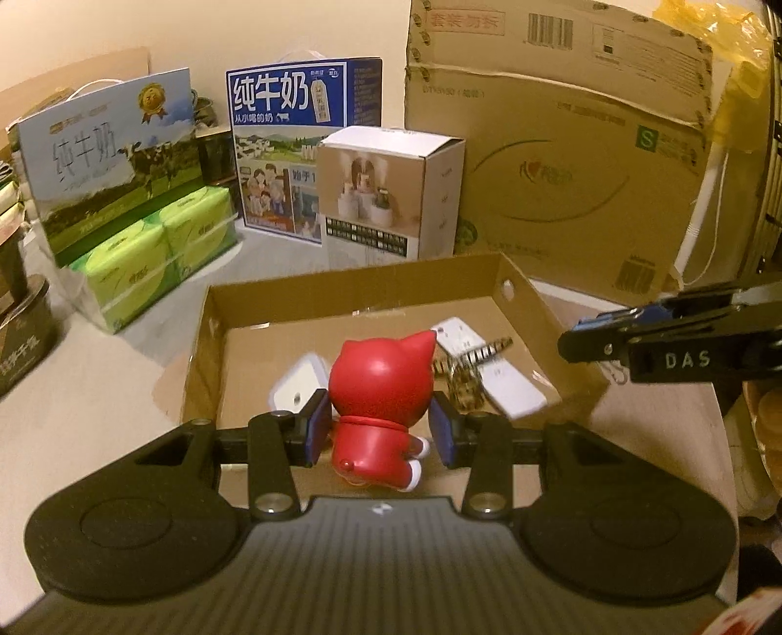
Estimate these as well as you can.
open gripper how much for the red figurine?
~3.6 cm
Distance from camera: which is greater, the red figurine or the cardboard box at (386, 186)?
the cardboard box
If I drew a straight line from the cardboard box at (386, 186) to the red figurine at (381, 382), how long would it be?
~26.6 cm
